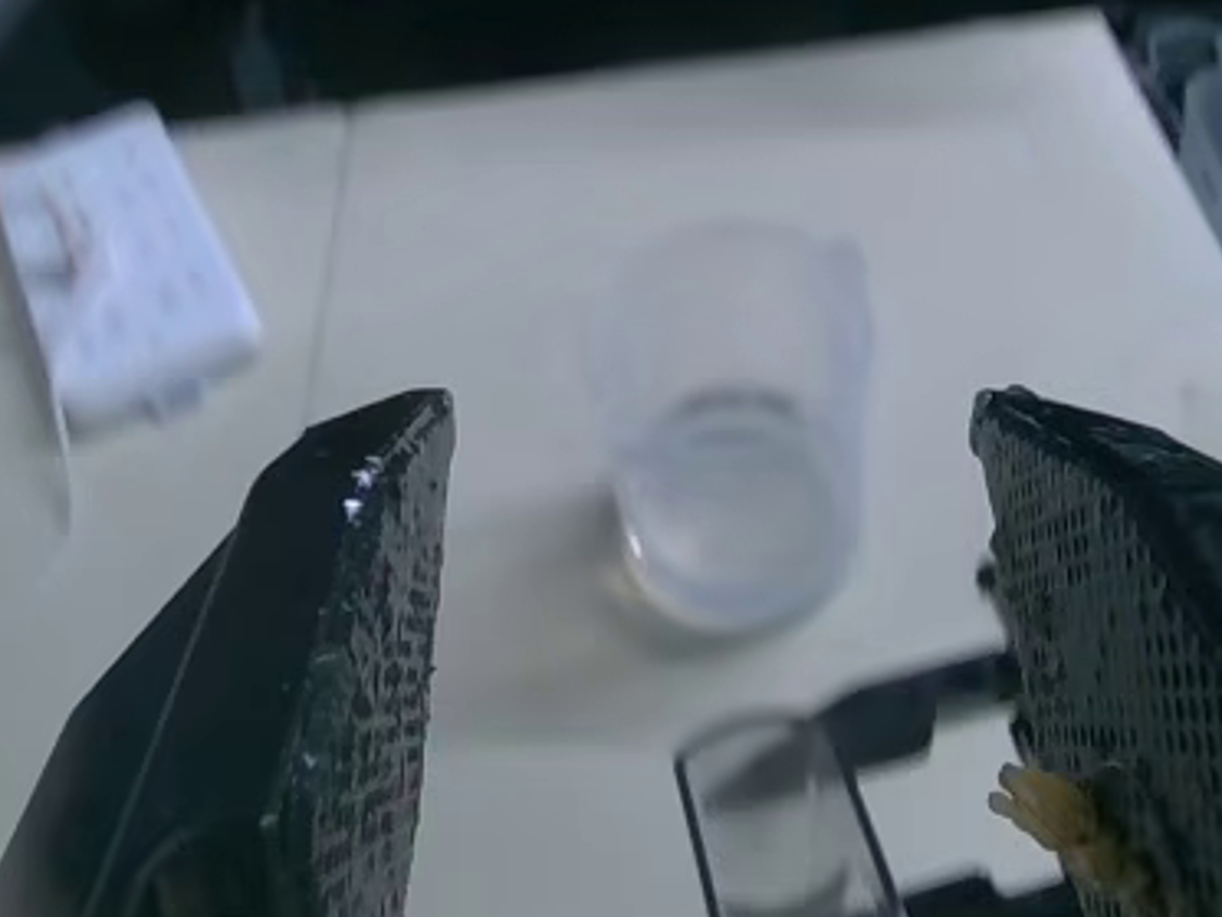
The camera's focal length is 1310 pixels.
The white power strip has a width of 9 centimetres.
